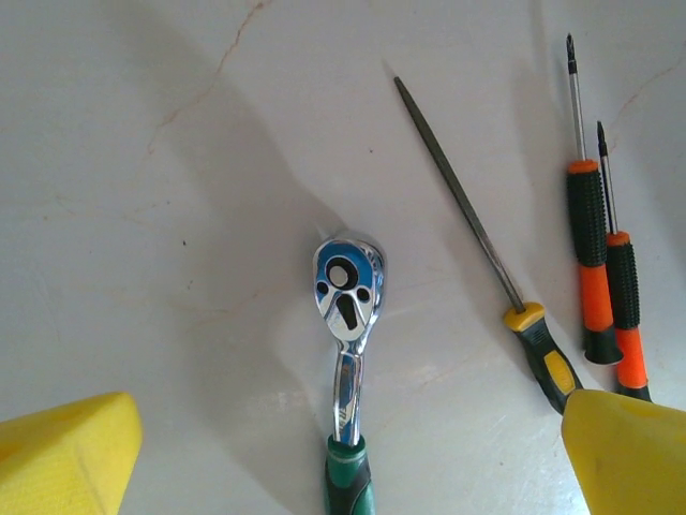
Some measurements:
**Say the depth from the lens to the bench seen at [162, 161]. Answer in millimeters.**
149 millimeters

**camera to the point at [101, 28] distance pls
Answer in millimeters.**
136 millimeters

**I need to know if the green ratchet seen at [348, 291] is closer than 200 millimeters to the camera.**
yes

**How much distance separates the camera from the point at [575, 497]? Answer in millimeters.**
227 millimeters

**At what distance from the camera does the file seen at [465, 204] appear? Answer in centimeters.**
17 centimeters

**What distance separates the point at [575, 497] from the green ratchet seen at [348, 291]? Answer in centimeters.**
19 centimeters

